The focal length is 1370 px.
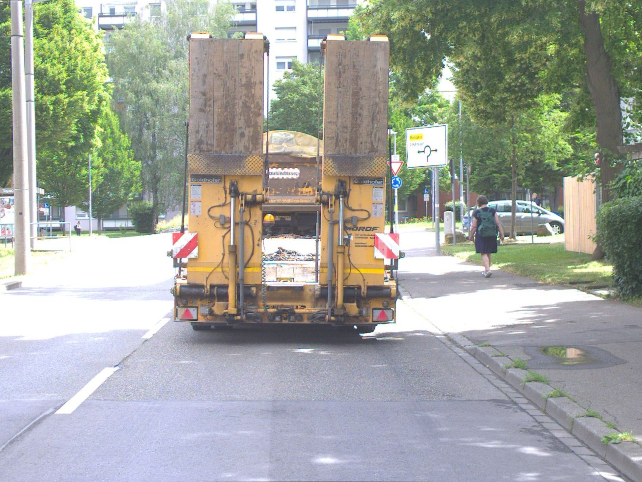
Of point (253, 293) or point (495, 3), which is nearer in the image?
point (253, 293)

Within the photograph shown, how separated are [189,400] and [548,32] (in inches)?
652

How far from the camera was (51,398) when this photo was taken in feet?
37.0

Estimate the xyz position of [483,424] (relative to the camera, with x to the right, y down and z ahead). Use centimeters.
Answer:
(119, 133, 1007)

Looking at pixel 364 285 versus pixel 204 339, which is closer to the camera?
pixel 364 285

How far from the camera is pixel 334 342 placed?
16.1 meters

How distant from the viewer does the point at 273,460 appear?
8498mm

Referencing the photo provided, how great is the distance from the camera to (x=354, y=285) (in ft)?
49.3

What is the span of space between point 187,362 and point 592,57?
1904 centimetres

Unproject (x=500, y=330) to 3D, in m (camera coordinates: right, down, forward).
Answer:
(2.28, 1.13, 17.54)

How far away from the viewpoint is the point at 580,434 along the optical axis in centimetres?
956

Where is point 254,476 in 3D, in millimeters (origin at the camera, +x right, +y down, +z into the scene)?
(-384, 1358, 7987)

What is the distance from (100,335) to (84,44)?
47.8 metres

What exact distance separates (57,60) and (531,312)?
45605 mm

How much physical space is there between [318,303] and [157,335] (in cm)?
262

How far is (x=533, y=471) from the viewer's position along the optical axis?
8.29 metres

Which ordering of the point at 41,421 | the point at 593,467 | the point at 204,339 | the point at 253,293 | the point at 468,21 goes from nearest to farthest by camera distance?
the point at 593,467
the point at 41,421
the point at 253,293
the point at 204,339
the point at 468,21

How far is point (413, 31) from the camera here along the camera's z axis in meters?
28.4

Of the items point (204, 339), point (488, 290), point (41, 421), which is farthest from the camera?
point (488, 290)

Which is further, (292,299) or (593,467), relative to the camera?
(292,299)

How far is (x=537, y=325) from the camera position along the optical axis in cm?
1782

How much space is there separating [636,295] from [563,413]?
10.3 meters

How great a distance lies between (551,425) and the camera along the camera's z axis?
10.1 m
